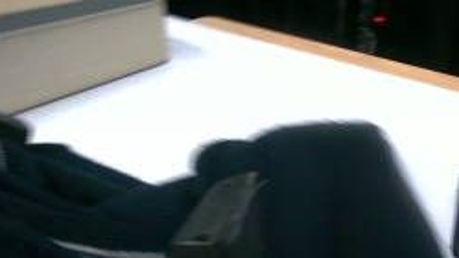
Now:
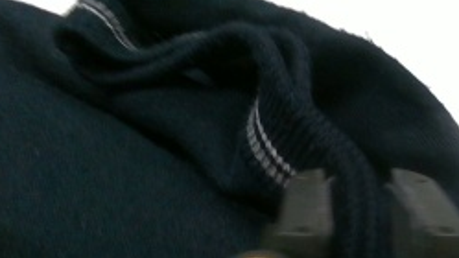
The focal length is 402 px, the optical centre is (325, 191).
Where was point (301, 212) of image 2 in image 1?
on the gripper
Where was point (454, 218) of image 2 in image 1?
on the gripper
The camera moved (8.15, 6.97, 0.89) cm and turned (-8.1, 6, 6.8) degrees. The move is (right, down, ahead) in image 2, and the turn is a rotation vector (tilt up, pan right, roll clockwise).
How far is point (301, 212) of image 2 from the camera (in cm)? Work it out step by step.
In image 1: it moves with the camera, so can't triangulate
Depth ≈ 8.7 cm
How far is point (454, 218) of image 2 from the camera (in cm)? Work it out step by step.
In image 1: it moves with the camera, so can't triangulate
Depth ≈ 8.3 cm
